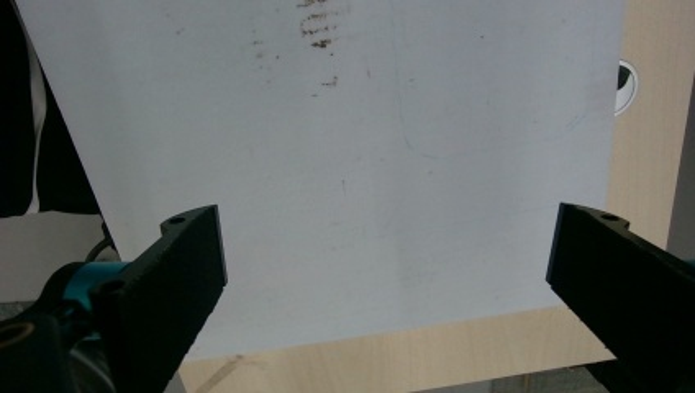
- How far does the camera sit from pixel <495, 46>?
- 0.313 m.
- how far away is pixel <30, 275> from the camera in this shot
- 1.165 m.
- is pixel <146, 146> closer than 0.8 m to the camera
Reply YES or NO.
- YES.
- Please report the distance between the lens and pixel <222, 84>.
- 0.313 m.
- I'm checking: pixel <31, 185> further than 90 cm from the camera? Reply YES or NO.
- NO.
